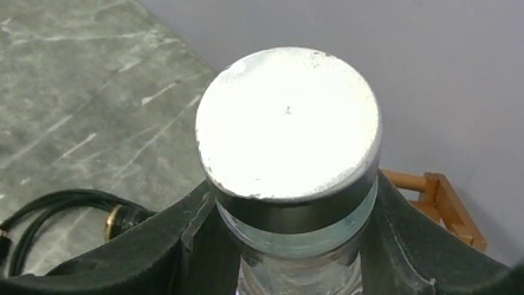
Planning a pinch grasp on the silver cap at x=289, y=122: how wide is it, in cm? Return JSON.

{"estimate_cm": 3.2}

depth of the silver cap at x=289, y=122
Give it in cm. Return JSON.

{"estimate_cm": 9.0}

